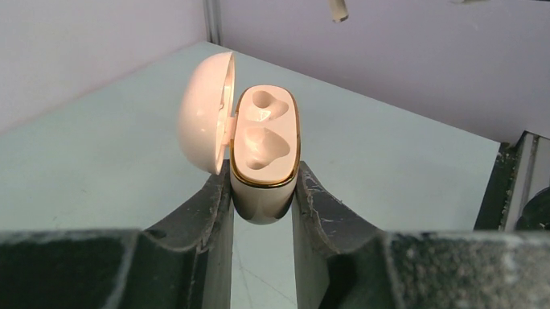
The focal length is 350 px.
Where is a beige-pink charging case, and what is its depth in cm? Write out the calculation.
Location: (257, 131)
Edges: (192, 75), (294, 186)
Apparent span = sqrt((294 - 192)^2 + (186 - 75)^2) = 151 px
Real span: about 4.8 cm
Depth = focal length * real span / apparent span = 350 * 4.8 / 151 = 11.1 cm
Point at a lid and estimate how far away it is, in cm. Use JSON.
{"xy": [206, 121], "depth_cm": 9.9}
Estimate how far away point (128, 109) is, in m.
0.652
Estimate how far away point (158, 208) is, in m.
0.468
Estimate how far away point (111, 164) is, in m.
0.532
